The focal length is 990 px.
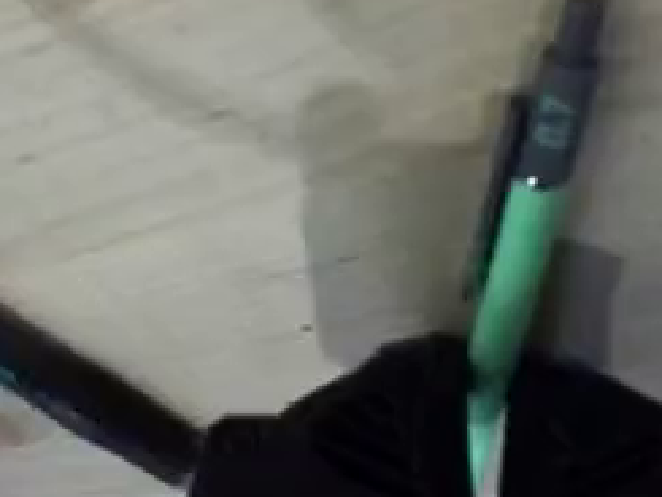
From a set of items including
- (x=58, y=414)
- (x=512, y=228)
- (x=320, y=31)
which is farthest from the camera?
(x=58, y=414)

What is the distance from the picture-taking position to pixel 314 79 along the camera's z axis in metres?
0.171

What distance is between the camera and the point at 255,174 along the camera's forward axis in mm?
185

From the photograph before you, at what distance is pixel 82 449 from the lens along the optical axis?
24.1cm

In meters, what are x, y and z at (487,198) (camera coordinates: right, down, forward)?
(0.028, -0.009, 0.177)

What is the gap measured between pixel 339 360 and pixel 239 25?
75 mm

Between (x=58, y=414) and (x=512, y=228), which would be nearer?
(x=512, y=228)

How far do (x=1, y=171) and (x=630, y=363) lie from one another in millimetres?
127

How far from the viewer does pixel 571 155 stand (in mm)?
172

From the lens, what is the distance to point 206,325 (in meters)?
0.210

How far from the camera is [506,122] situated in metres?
0.167

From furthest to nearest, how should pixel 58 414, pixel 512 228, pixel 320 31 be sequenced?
1. pixel 58 414
2. pixel 512 228
3. pixel 320 31

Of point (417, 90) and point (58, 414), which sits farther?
point (58, 414)

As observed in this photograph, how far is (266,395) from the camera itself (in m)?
0.220

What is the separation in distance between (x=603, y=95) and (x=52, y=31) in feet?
0.303

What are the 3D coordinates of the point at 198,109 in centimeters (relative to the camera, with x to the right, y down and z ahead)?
(-2.2, -2.4, 17.9)

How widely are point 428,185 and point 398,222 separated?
0.034ft

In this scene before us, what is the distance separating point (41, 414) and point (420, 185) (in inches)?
4.32

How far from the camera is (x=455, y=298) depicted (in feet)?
0.638

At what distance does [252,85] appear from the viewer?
174mm

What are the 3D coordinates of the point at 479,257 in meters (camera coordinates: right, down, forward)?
(0.028, 0.002, 0.184)

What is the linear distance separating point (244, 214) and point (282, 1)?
0.145 ft
